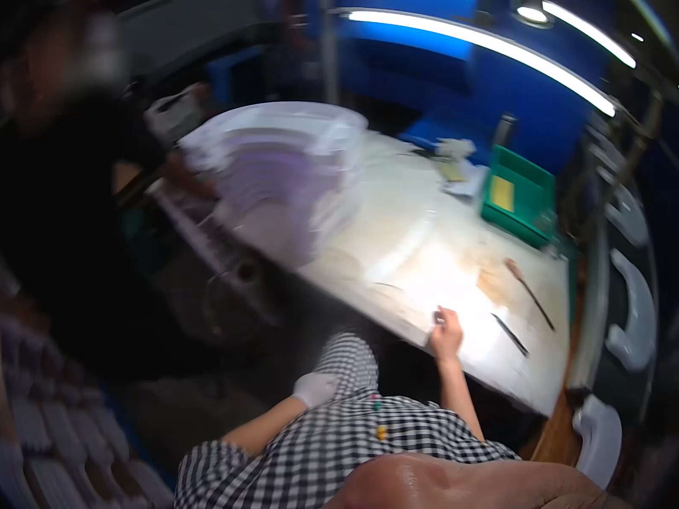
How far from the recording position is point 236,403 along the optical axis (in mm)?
1146

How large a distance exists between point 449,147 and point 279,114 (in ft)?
2.309

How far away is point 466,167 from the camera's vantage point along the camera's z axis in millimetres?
836

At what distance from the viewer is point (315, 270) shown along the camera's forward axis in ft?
2.157

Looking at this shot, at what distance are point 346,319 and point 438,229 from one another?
3.178ft

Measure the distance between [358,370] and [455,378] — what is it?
9.35 inches

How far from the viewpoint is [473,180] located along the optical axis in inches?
31.63

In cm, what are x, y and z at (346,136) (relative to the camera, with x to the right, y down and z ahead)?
(1.6, -24.2, 49.6)

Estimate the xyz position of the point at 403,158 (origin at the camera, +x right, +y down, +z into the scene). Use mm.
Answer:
(235, -352, 891)

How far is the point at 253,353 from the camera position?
127.4 cm

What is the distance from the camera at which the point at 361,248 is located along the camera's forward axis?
0.677m

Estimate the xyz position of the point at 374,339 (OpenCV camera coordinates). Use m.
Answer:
(0.245, 0.591, 1.736)

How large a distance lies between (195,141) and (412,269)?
1.933 ft

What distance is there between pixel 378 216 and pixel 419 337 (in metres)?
0.349

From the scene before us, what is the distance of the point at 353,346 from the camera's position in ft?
2.048

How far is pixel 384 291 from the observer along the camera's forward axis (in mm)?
619

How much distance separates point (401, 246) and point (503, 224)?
0.378 m

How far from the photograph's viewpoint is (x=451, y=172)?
2.677 feet
